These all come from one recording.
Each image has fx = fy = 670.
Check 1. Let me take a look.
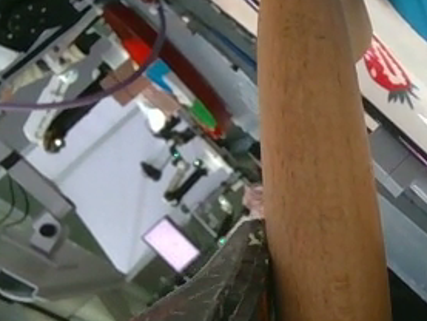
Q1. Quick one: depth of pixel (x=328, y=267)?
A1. 0.120 m

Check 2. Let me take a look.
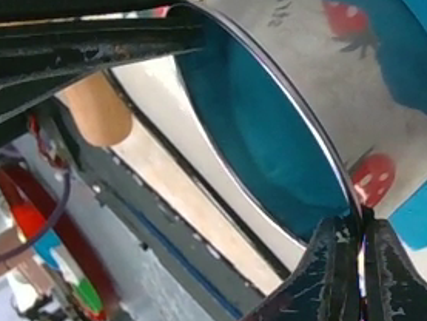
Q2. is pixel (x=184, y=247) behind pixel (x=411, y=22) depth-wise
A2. Yes

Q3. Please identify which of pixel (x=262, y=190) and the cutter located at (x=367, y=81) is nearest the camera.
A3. The cutter located at (x=367, y=81)

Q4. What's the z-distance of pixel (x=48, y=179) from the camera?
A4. 0.977 m

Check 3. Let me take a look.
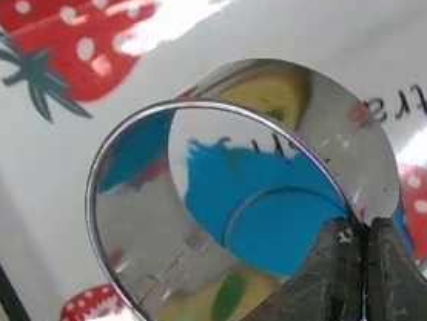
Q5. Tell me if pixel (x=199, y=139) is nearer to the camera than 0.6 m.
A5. Yes

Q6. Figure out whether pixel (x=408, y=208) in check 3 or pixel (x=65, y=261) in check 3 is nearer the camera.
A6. Pixel (x=408, y=208) in check 3

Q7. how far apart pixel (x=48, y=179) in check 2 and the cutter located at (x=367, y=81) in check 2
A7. 0.881 m

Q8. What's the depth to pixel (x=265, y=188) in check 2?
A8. 0.182 m

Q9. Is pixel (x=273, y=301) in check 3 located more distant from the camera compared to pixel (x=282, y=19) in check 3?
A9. No

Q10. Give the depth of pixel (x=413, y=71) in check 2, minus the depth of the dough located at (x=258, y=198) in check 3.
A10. -0.167 m

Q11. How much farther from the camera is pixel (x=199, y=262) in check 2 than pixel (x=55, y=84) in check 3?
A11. 0.166 m

